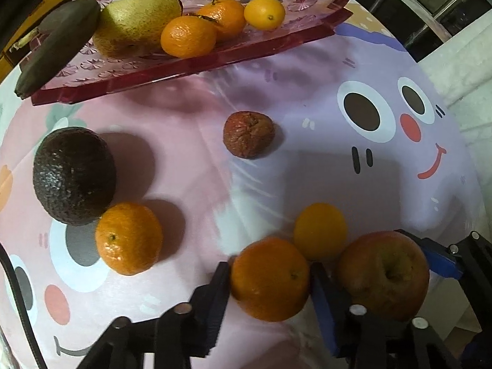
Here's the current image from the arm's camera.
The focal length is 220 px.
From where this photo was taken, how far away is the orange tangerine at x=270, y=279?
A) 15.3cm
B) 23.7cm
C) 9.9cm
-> C)
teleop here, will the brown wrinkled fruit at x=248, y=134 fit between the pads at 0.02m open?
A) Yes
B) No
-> B)
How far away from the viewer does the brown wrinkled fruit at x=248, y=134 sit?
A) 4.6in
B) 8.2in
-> A)
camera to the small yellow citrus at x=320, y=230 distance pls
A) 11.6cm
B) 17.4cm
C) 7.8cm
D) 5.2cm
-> A)
